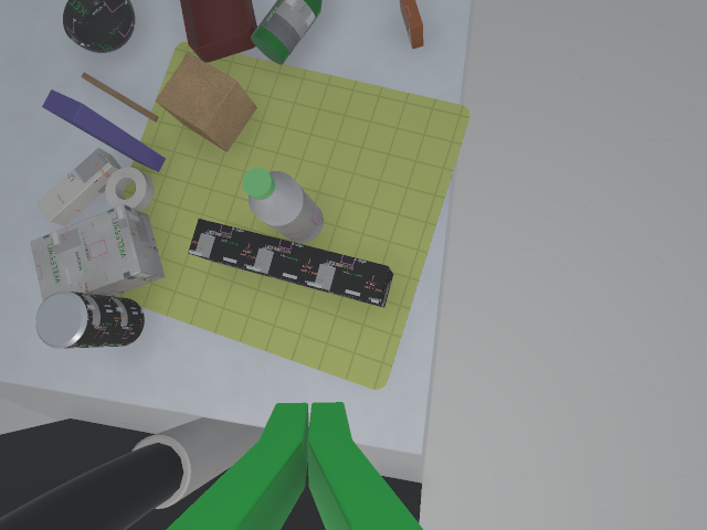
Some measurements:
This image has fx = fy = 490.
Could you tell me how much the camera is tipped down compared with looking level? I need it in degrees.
About 78 degrees.
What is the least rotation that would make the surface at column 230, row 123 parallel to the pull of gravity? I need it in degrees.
About 0 degrees.
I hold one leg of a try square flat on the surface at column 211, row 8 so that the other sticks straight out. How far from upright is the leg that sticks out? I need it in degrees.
About 0 degrees.
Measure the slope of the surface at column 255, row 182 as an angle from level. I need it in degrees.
About 0 degrees.
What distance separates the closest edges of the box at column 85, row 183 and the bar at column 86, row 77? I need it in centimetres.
About 7.5 cm.
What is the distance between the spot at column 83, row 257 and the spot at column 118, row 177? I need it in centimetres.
About 12.8 cm.
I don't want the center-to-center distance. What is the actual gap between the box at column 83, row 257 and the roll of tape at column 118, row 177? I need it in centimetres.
About 0.9 cm.
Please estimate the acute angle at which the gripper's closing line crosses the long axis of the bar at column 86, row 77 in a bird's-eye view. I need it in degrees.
About 33 degrees.
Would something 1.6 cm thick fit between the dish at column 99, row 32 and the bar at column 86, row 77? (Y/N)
Y.
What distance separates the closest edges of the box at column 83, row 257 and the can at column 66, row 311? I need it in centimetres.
About 0.6 cm.
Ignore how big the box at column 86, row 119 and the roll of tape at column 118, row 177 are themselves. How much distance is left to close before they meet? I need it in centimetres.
About 1.0 cm.
